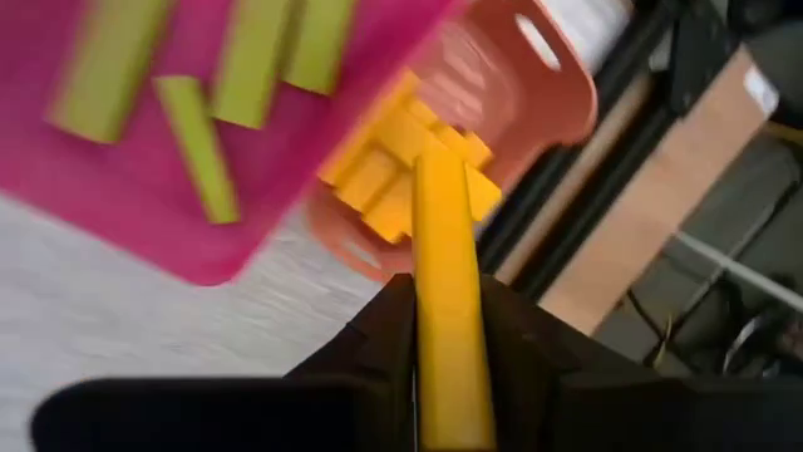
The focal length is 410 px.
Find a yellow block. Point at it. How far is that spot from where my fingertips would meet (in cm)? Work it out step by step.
Where the fingertips would meet: at (438, 296), depth: about 10.9 cm
Yellow block: at (447, 301), depth: about 8.1 cm
Forward = object depth - fingertip depth = 8.1 - 10.9 = -2.8 cm
Right of the fingertips: about -0.1 cm
Down from the fingertips: about -0.4 cm
Total distance = sqrt(forward^2 + right^2 + down^2) = sqrt((-2.8)^2 + (-0.1)^2 + (-0.4)^2) = 2.8 cm
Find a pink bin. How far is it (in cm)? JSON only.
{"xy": [151, 226], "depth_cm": 20.6}
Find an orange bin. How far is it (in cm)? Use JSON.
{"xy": [527, 88], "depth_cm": 25.3}
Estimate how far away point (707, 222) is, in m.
1.56
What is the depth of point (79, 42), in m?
0.19
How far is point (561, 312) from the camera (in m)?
0.36
